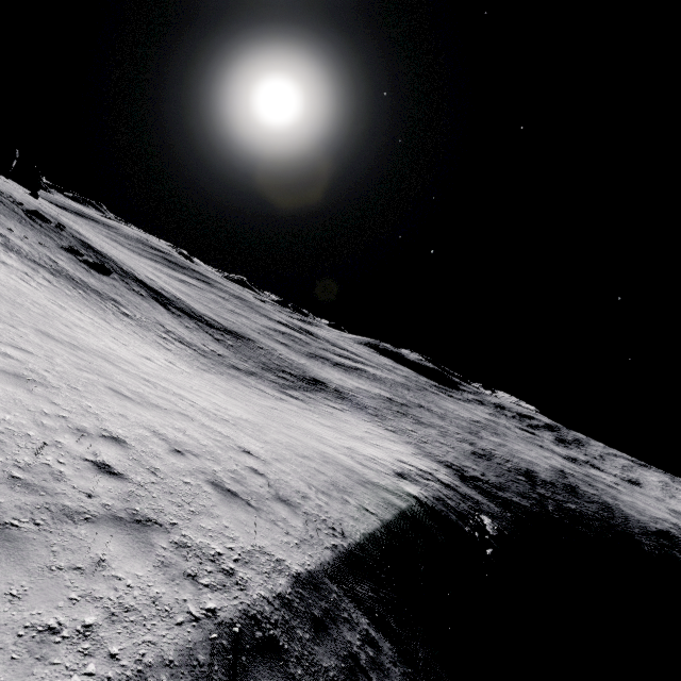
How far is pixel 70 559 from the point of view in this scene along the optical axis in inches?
135

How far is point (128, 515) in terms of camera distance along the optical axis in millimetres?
4500

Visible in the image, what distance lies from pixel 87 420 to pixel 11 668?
4415mm

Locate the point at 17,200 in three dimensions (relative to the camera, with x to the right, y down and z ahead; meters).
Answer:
(-33.79, -14.64, 35.62)

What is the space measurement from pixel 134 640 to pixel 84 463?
2.77 meters

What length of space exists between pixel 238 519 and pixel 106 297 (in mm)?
29965

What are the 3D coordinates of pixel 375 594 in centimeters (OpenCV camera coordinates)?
(77, 563, 755)

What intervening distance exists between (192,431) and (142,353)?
11669mm

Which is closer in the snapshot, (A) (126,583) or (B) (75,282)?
(A) (126,583)

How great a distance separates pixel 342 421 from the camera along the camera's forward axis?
1260 inches

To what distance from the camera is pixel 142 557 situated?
4004 mm

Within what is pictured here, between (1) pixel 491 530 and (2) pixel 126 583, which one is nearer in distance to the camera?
(2) pixel 126 583

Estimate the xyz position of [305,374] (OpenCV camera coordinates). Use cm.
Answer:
(-489, 474, 4812)

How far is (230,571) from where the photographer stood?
15.5ft

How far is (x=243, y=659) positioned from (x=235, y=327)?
53.5m

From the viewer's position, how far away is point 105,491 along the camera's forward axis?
4.67 meters

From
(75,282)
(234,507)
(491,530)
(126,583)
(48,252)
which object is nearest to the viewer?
(126,583)

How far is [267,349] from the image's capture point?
51.3 metres

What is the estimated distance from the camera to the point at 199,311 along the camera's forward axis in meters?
50.1

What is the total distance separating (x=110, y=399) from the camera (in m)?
7.80

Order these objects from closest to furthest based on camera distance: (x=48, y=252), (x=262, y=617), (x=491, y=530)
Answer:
1. (x=262, y=617)
2. (x=491, y=530)
3. (x=48, y=252)

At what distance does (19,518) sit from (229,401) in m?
14.5

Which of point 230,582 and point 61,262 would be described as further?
point 61,262
